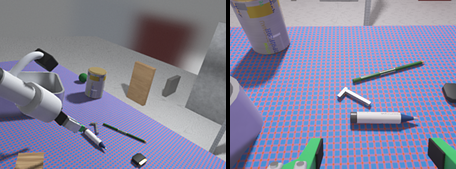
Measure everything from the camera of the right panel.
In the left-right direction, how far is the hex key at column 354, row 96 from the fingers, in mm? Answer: Should be 15 millimeters left.
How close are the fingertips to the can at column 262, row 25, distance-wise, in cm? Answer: That's about 27.3 centimeters.
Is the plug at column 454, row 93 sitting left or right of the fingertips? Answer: That's right.
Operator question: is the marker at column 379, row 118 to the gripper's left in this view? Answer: no
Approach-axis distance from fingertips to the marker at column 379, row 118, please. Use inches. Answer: 3.9 inches along the approach axis.
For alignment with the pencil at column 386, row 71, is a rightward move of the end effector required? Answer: yes
